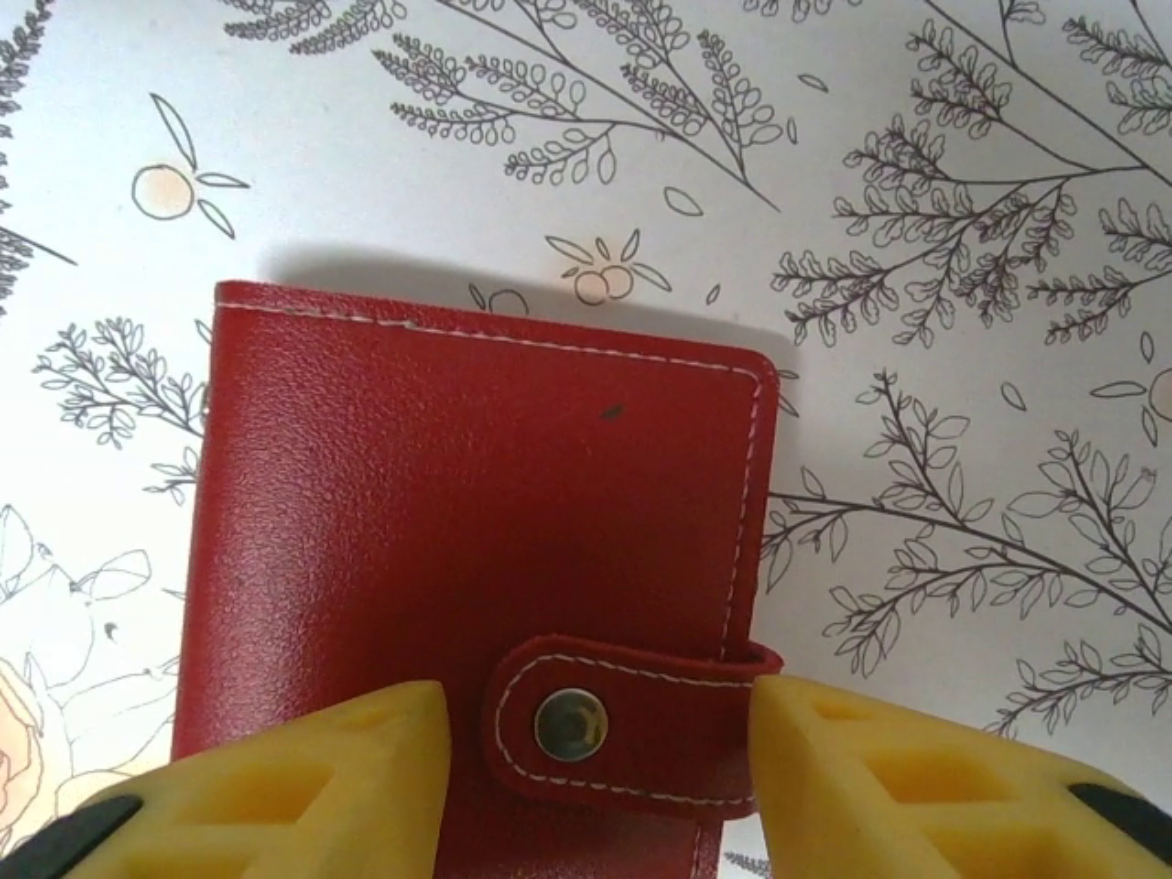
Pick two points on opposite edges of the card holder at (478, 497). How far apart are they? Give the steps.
True size ~ 7.6 cm
Edges: (189, 565), (752, 621)
Size in pixels = sqrt((752 - 189)**2 + (621 - 565)**2) = 566 px
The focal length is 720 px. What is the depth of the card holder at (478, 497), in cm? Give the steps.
Depth = focal length * true size / size in pixels = 720 * 7.6 / 566 = 9.7 cm
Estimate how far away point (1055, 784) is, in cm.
6.3
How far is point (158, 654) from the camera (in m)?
0.106
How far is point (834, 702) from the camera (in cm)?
8.1
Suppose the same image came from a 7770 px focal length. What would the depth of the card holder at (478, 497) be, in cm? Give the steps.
Depth = focal length * true size / size in pixels = 7770 * 7.6 / 566 = 104.3 cm
